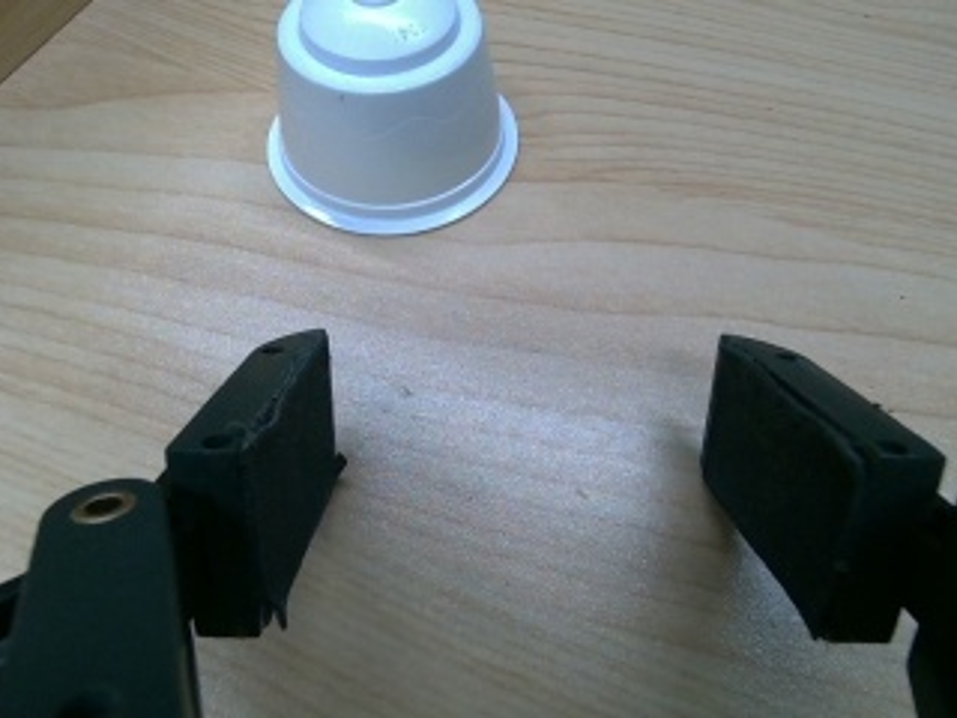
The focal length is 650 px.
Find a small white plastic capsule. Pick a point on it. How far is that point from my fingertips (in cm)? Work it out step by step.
Where the fingertips would meet: pixel (519, 396), depth ≈ 11.2 cm
Small white plastic capsule: pixel (390, 103), depth ≈ 11.4 cm
Forward = object depth − fingertip depth = 11.4 − 11.2 = 0.2 cm
Right of the fingertips ≈ -2.3 cm
Down from the fingertips ≈ -5.2 cm
Distance = √(forward² + right² + down²) = √(0.2² + (-2.3)² + (-5.2)²) = 5.7 cm
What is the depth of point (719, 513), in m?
0.10
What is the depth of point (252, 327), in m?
0.12
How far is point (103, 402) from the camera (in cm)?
11.3
